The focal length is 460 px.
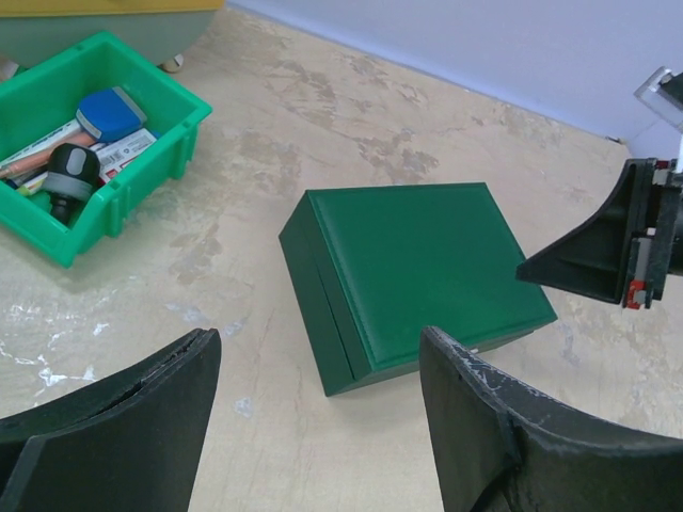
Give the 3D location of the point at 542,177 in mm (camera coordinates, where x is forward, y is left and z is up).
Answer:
(740, -326, 127)

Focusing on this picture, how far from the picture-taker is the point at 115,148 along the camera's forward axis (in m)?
0.425

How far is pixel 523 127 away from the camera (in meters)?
0.789

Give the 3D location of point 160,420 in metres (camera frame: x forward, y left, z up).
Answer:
(0.097, 0.039, -0.035)

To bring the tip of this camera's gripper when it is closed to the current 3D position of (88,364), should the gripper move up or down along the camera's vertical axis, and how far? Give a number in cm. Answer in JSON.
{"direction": "down", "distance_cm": 5.8}

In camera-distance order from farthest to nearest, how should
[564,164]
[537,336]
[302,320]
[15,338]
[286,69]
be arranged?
[564,164] → [286,69] → [537,336] → [302,320] → [15,338]

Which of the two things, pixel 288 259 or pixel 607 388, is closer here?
pixel 288 259

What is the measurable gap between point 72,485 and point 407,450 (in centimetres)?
40.5

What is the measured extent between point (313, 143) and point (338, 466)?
0.363 meters

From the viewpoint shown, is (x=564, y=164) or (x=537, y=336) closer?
(x=537, y=336)

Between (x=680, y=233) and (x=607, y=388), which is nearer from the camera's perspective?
(x=680, y=233)

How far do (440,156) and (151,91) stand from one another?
0.393m

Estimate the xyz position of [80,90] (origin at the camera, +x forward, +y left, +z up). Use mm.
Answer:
(415, 237, 151)

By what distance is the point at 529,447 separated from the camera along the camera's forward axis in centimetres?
6.4

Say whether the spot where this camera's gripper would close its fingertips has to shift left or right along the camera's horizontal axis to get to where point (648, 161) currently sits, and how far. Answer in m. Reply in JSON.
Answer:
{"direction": "right", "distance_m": 0.208}

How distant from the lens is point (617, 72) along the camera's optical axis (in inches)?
31.39

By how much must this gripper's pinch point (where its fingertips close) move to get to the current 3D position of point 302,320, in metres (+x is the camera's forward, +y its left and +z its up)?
(0.298, 0.030, -0.036)

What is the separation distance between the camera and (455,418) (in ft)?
0.339

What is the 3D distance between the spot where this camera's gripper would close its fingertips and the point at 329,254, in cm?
24.6

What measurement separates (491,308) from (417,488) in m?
0.178

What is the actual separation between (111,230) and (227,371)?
0.513 feet

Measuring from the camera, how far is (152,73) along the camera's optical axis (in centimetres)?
41.1

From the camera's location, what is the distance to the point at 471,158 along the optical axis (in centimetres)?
68.3

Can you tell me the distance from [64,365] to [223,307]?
132 mm

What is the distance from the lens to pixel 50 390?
33.4 cm

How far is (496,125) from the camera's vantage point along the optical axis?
0.754 m

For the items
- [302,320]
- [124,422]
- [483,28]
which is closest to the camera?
[124,422]
